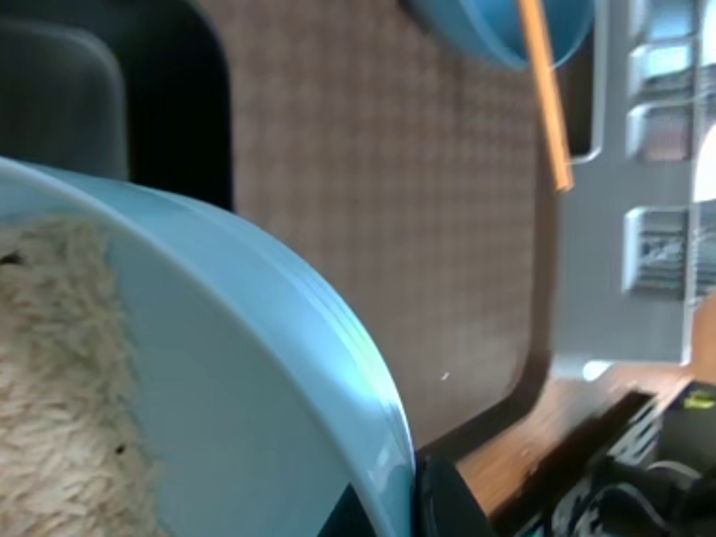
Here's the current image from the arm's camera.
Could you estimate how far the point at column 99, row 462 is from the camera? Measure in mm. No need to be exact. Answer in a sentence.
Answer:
The camera is 137mm from the point at column 99, row 462.
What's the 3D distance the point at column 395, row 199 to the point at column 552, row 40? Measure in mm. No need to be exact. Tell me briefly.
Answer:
135mm or so.
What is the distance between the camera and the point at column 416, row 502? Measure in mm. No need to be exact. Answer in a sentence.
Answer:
It's roughly 80mm from the lens.
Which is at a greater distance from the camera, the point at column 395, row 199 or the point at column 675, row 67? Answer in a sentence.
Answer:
The point at column 675, row 67 is farther.
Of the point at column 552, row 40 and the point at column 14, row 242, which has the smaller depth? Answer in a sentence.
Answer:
The point at column 14, row 242 is nearer the lens.
